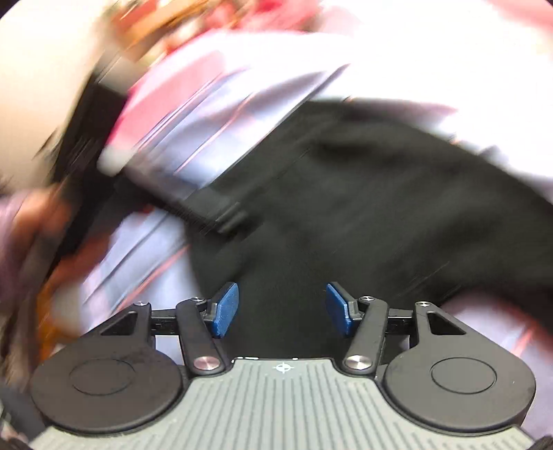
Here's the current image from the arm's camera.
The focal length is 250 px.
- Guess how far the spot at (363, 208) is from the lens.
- About 23.8 centimetres from the camera.
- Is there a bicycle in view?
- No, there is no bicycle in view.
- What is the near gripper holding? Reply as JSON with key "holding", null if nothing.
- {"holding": null}
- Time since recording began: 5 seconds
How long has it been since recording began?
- It has been 5 seconds since recording began.
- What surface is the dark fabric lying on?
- A pale cloth with pinkish stripes
